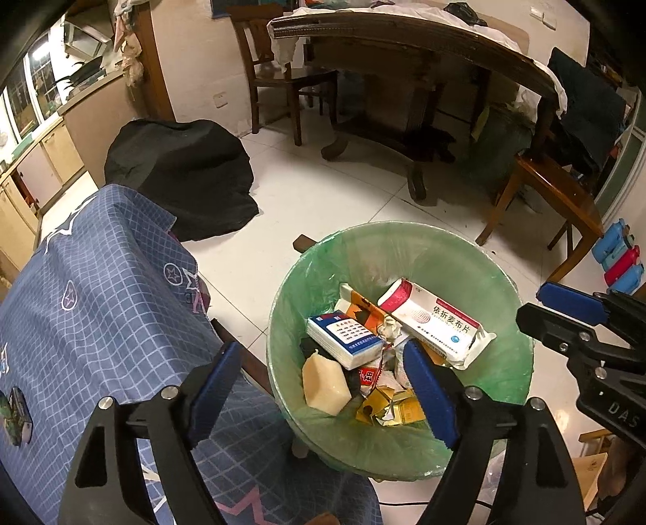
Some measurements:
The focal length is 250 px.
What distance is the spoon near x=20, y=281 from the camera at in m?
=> Not in view.
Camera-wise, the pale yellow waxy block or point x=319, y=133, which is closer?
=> The pale yellow waxy block.
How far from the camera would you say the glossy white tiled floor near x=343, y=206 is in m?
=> Roughly 0.978 metres.
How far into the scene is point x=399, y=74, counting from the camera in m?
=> Roughly 0.534 metres.
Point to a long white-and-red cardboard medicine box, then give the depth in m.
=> x=436, y=319, 0.264 metres
